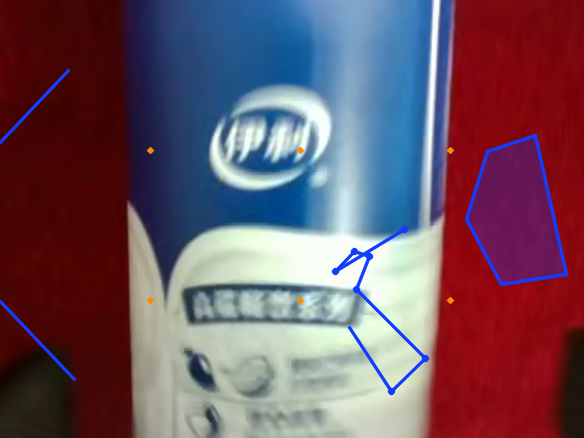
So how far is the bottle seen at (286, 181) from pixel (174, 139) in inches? Measured point to point, the bottle seen at (286, 181) and pixel (174, 139) are 0.6 inches apart.
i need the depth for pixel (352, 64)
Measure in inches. Pixel (352, 64) is at a depth of 3.2 inches.
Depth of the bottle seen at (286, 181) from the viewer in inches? In camera coordinates, the bottle seen at (286, 181) has a depth of 3.3 inches.
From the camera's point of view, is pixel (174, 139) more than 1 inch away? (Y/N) Y
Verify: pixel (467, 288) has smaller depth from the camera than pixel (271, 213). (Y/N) N
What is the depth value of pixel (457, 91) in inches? By my estimate, pixel (457, 91) is 5.3 inches from the camera.
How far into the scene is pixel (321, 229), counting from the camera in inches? Pixel (321, 229) is at a depth of 3.3 inches.
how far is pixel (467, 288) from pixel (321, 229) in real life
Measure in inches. The direct distance between pixel (321, 229) and pixel (467, 288) works out to 2.8 inches.
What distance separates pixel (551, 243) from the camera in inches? The camera depth at pixel (551, 243) is 5.8 inches.
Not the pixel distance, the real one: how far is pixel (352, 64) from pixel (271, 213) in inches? Measured in 3D, the distance from pixel (352, 64) to pixel (271, 213) is 0.8 inches.
